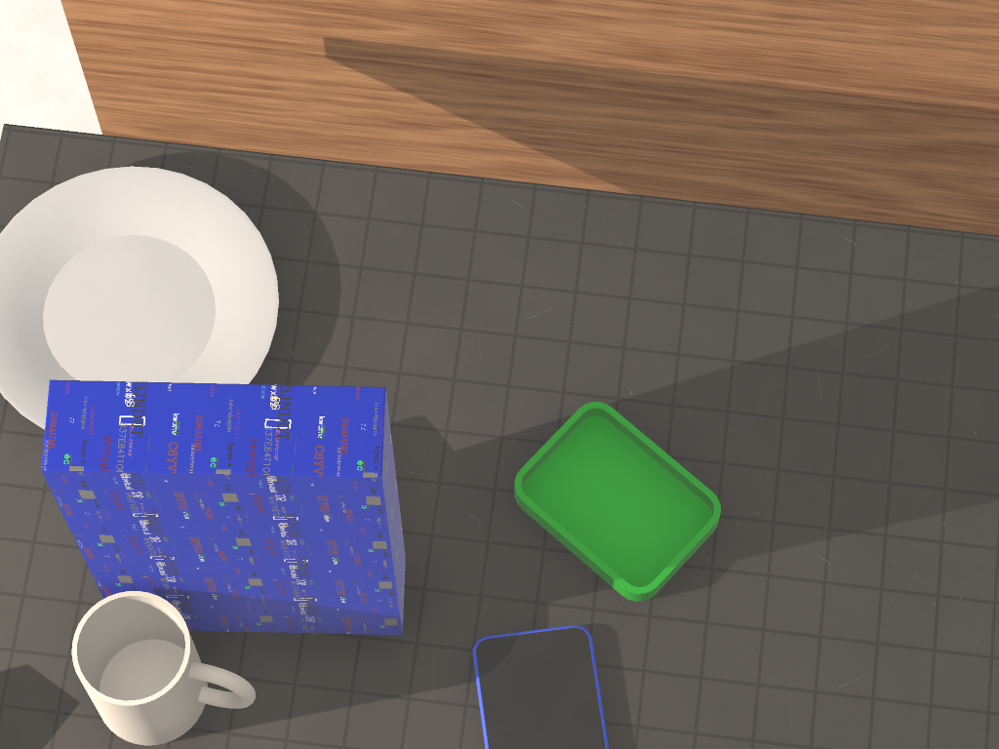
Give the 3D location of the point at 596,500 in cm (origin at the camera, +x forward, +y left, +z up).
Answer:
(169.3, -6.2, -8.0)

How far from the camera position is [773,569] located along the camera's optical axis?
66.11 inches

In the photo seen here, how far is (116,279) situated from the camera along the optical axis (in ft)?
5.739

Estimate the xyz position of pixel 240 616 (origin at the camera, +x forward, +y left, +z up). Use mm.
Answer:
(1634, 159, -149)

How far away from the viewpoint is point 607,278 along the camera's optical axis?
175.3 cm

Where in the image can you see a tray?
(617, 501)

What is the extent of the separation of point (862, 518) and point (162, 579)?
17.63 inches

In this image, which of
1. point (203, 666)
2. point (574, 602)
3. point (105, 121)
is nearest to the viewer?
point (203, 666)

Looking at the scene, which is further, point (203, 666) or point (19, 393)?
point (19, 393)

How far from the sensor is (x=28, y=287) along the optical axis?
1.742 m

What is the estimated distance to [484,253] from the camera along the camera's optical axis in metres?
1.760

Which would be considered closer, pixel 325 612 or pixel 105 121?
pixel 325 612

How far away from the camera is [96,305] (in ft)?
5.716

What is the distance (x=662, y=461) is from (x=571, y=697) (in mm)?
164

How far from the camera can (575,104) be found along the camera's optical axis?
201.9 centimetres

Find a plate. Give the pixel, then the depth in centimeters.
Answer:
[132,287], 174.7 centimeters

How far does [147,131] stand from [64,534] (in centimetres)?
55.4

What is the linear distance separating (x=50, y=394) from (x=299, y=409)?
0.132 meters

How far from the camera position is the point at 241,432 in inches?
54.95
